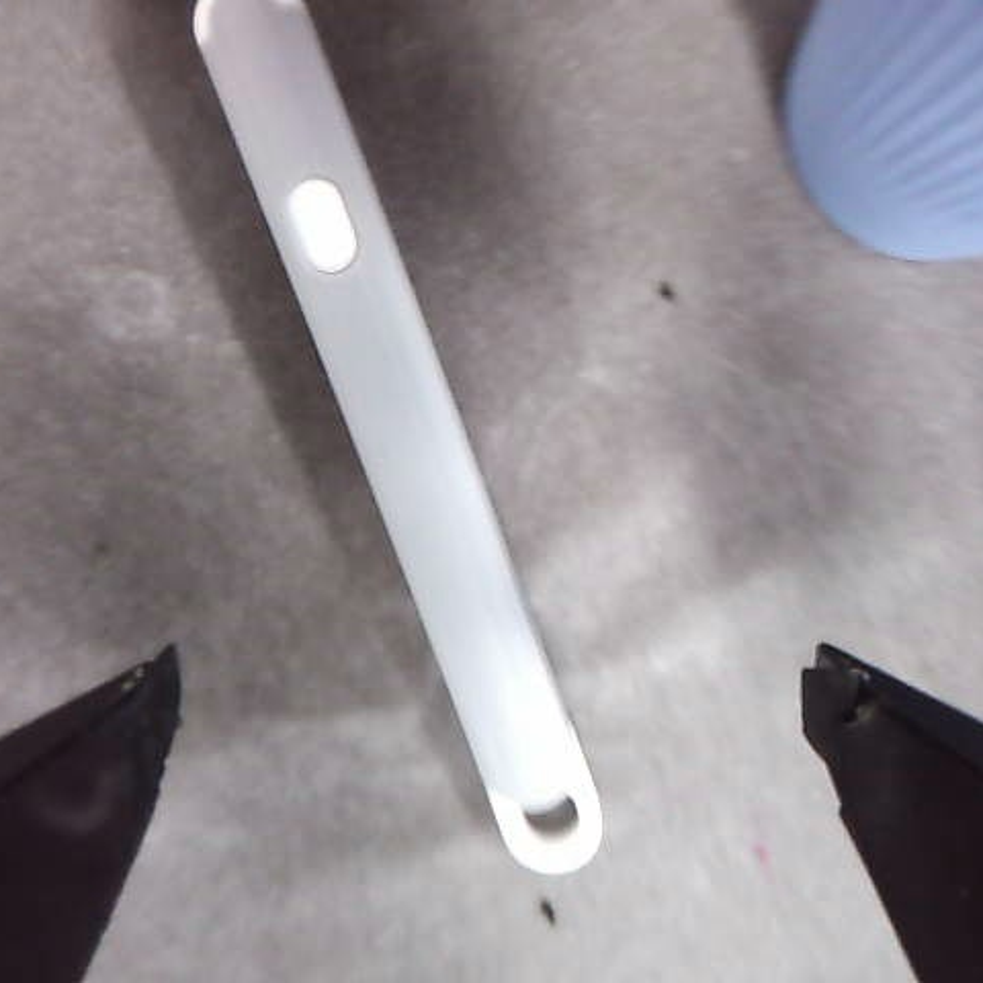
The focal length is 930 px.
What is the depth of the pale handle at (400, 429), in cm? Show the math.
True size ≈ 1.9 cm
Endpoints: (355, 447), (455, 409)
Apparent size = √((455 − 355)² + (447 − 409)²) = 107 px
Depth = focal length × true size / apparent size = 930 × 1.9 / 107 = 16.5 cm
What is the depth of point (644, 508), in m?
0.180
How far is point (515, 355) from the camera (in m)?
0.179
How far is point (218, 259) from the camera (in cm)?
17.6
